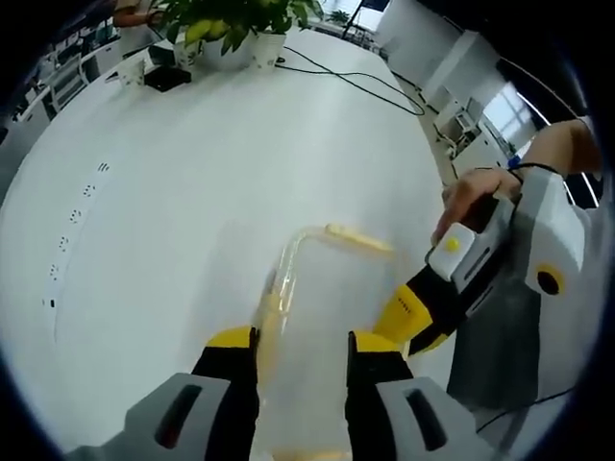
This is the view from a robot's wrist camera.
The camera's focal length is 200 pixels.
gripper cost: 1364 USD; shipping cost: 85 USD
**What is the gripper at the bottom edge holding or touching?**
Its yellow-tipped fingers are at a clear plastic container with yellowish edges.

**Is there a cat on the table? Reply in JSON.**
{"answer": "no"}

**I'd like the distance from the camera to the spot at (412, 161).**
The spot at (412, 161) sits about 36.1 centimeters away.

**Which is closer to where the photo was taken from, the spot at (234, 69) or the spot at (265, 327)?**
The spot at (265, 327).

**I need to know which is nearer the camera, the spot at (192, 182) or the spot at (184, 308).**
That's the spot at (184, 308).

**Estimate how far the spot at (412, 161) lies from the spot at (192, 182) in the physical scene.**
It's about 40.3 centimeters.

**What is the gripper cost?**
1364 USD

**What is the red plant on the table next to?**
The plant is green, not red; it's by a black object.

